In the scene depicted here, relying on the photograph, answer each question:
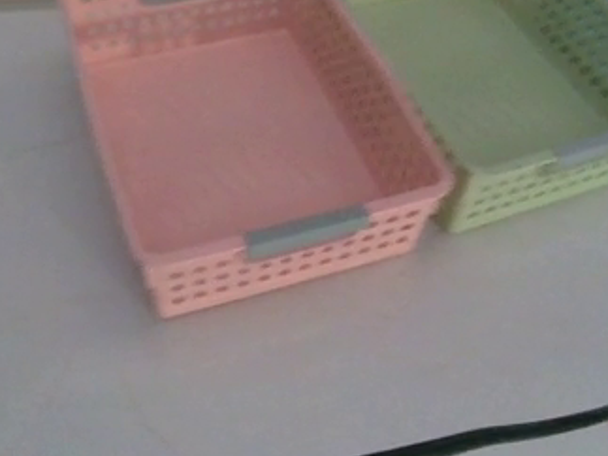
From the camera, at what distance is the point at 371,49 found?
55.3 cm

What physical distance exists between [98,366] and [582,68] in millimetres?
474

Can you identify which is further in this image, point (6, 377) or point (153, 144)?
point (153, 144)

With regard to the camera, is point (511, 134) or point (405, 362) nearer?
point (405, 362)

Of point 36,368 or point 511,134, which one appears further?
point 511,134

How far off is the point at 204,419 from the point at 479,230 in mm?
249

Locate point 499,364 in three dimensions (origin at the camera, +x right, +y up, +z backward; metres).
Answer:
(0.129, -0.090, -0.495)

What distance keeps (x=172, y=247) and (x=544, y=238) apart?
0.277 m

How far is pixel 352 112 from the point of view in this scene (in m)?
0.593

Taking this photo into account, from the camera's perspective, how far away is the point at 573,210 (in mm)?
582

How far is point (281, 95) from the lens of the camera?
24.85 inches

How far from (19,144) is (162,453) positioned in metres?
0.285

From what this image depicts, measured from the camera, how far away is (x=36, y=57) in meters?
0.647

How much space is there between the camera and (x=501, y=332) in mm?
511

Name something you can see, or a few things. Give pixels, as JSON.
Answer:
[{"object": "black cable", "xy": [497, 439]}]

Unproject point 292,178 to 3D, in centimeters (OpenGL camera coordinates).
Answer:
(-0.9, 3.9, -57.6)

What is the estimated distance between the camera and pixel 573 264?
550 millimetres

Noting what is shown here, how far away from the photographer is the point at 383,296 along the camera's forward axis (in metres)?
0.520
